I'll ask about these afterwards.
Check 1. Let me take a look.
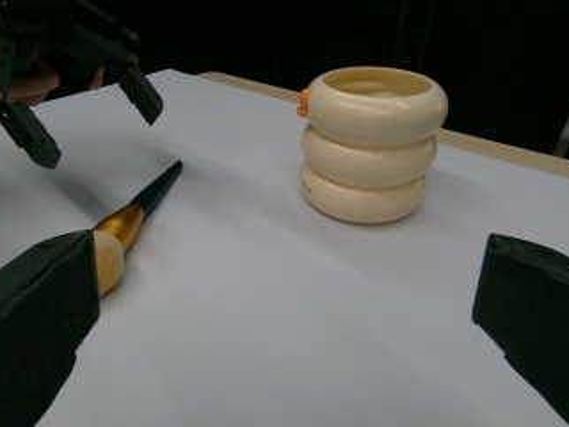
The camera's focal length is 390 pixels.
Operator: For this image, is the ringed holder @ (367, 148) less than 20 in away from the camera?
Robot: yes
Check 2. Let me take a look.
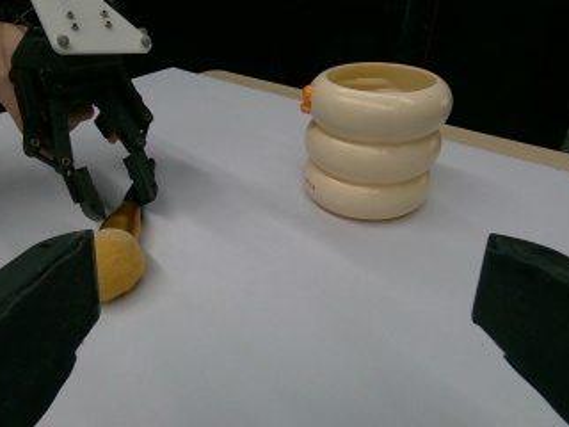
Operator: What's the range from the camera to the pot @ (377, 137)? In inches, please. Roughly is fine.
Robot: approximately 10 in
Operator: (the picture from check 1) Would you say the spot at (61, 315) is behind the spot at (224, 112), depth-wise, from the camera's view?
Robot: no
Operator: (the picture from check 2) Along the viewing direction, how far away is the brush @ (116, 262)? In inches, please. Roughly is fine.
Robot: approximately 9 in
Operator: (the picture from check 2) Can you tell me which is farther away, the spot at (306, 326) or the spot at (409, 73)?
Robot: the spot at (409, 73)
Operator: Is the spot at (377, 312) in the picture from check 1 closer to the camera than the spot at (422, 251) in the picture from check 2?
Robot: yes
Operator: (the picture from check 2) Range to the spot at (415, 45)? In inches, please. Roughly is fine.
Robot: approximately 64 in
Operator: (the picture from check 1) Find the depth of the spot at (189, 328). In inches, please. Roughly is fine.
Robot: approximately 9 in
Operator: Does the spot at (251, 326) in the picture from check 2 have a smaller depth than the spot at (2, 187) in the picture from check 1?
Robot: yes
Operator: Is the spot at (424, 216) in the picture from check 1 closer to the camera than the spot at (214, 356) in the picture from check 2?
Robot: no
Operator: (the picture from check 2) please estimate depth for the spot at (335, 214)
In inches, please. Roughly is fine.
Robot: approximately 12 in
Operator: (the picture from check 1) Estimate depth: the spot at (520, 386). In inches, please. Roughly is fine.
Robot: approximately 8 in
